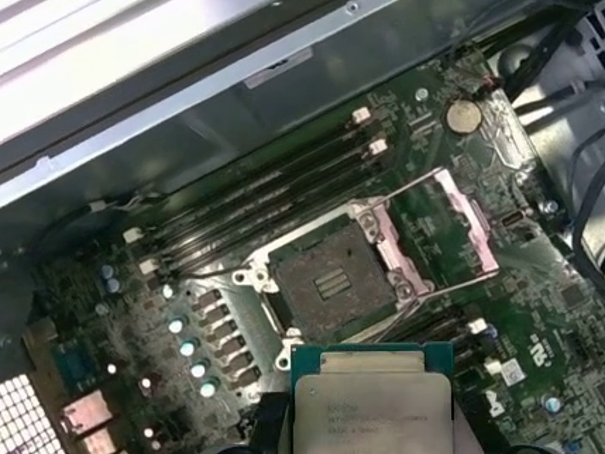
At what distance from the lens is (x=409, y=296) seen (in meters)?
0.319

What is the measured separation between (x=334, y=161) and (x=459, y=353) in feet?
0.433

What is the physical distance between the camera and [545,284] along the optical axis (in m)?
0.320

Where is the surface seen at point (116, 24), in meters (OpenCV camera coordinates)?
(-0.121, -0.132, 0.366)

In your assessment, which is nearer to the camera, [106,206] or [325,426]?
[325,426]

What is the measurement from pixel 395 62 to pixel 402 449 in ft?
0.712

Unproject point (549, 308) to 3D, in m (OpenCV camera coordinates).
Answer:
(0.144, 0.047, 0.320)

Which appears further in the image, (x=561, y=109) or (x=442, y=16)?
(x=561, y=109)

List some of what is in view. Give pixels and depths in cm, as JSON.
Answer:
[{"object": "cpu cover", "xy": [457, 226], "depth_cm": 32.5}]

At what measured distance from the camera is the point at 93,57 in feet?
1.204

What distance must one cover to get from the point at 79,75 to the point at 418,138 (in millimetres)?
222

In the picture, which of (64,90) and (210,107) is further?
(64,90)

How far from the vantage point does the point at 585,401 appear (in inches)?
12.52

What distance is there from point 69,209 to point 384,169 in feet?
0.558

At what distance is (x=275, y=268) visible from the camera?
1.081 ft

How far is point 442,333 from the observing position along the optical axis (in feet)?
1.050

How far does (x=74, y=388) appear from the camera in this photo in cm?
32.9

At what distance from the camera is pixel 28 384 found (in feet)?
0.999
